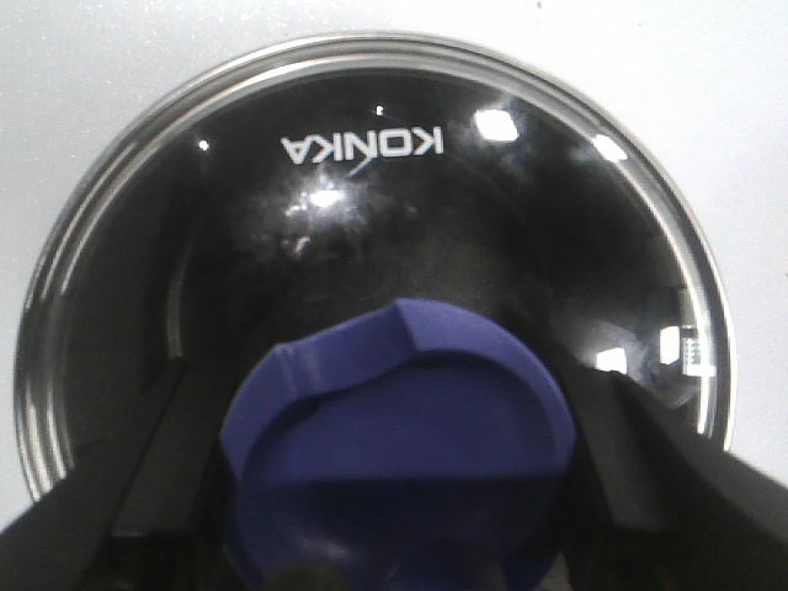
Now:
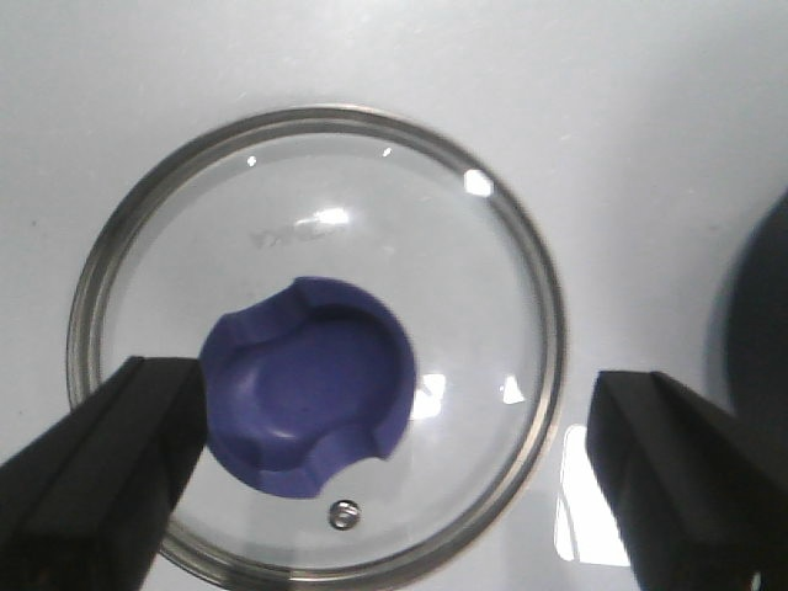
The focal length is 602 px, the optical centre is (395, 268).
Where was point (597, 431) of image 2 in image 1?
on the gripper
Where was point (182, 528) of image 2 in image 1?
out of view
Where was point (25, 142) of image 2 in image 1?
out of view
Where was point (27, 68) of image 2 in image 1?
out of view
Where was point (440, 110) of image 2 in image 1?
out of view
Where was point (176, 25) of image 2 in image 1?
out of view
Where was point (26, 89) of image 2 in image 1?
out of view
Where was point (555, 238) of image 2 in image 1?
out of view
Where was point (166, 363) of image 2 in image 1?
on the gripper
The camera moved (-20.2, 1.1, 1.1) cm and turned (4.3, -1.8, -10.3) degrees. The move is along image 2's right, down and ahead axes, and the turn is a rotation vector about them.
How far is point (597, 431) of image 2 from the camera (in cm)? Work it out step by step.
In image 1: it moves with the camera, so can't triangulate
Estimated depth: about 9.9 cm
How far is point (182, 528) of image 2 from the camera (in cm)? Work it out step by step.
In image 1: out of view, so can't triangulate
Estimated depth: about 21.8 cm
